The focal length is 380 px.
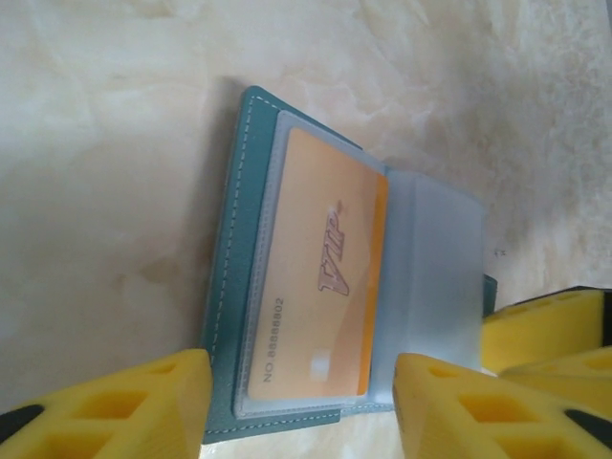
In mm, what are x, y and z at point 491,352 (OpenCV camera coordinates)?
(91, 57, 177)

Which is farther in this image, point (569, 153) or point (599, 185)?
point (599, 185)

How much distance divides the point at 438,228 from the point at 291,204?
8.2 cm

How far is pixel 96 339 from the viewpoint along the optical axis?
0.093 meters

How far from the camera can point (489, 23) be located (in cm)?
25.5

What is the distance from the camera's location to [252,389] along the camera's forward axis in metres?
0.108

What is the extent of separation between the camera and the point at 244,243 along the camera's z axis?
0.112 metres

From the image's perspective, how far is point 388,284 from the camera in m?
0.150

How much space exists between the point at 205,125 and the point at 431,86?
0.455 ft

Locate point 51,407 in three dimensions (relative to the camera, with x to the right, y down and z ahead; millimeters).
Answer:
(-42, 30, 63)

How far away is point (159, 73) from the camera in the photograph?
4.29 inches

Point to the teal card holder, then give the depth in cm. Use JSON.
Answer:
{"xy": [228, 287], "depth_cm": 10.7}

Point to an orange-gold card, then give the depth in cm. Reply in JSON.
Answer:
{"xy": [319, 287], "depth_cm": 12.7}

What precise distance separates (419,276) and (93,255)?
12.3 cm

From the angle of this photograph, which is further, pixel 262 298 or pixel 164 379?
pixel 262 298

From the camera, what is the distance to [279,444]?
0.124 m

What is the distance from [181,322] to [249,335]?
2.0 centimetres

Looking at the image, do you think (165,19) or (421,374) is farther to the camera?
(165,19)

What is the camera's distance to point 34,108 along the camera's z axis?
0.293 ft
